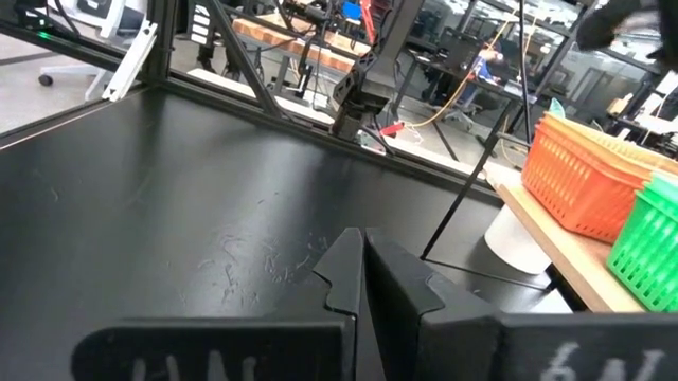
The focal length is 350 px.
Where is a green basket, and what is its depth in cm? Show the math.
Location: (643, 255)
Opposite edges: (642, 193), (642, 302)
Size in the image = 302 - 193 = 109 px
True size ~ 6.7 cm
Depth = focal length * true size / size in the image = 350 * 6.7 / 109 = 21.5 cm
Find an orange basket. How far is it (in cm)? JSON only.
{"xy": [587, 170], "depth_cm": 26.9}
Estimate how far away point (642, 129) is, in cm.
303.8
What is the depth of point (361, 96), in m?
0.589
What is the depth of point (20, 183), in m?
0.312
